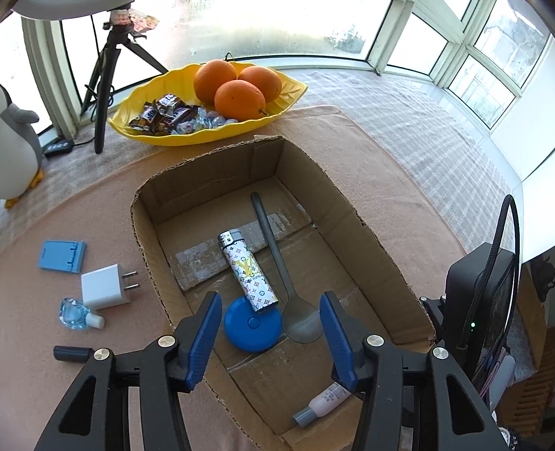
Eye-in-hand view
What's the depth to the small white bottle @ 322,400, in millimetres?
Maybe 148 mm.

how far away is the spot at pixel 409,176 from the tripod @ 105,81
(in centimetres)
I get 49.0 cm.

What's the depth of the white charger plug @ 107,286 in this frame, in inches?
Estimated at 6.3 in.

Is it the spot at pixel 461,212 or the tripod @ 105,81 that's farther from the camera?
The spot at pixel 461,212, I'd say.

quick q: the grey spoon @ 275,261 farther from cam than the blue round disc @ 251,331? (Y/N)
Y

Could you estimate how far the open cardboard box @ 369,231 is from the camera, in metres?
Around 0.191 m.

